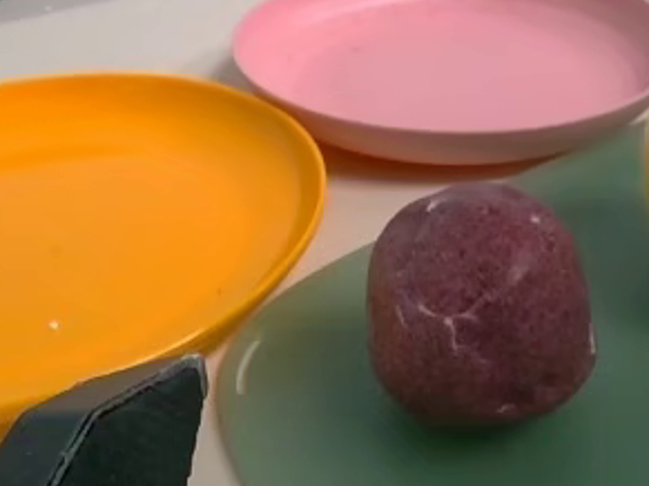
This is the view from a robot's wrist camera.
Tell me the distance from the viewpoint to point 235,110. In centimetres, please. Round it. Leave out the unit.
35
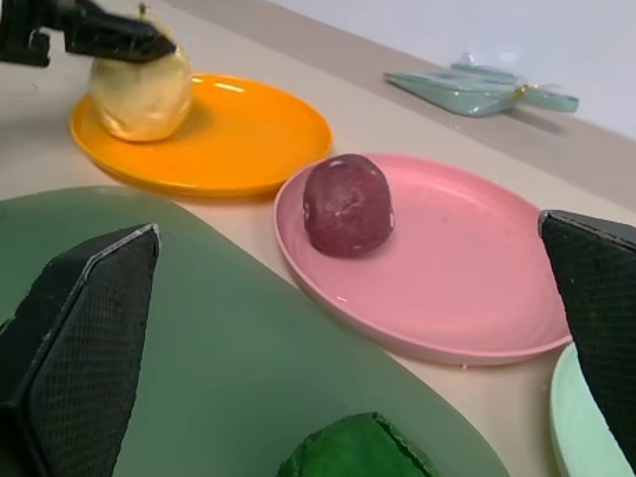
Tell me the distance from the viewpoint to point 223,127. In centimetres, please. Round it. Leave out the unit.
45
